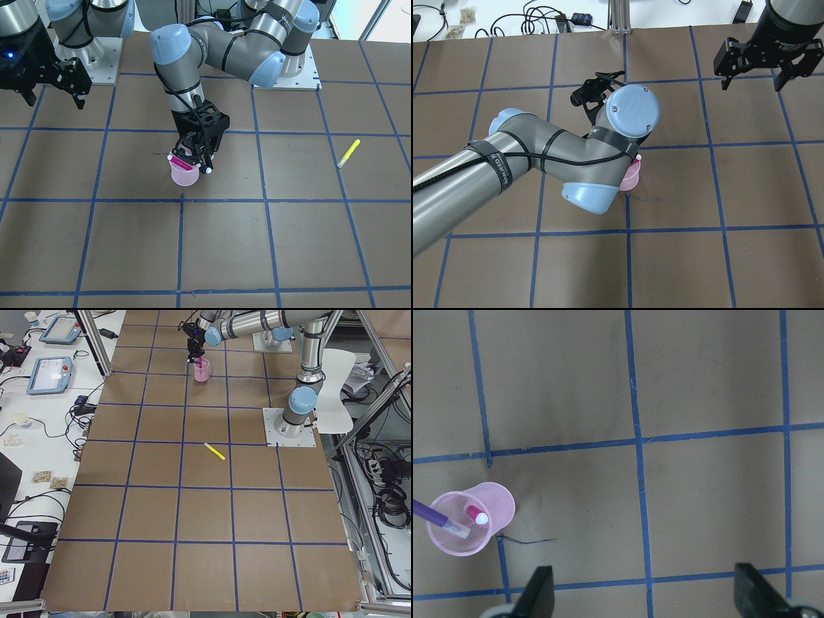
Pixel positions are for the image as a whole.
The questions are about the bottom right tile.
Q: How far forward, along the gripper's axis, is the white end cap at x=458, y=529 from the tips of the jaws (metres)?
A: 0.24 m
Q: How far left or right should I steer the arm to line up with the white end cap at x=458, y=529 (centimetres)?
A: left by 23 cm
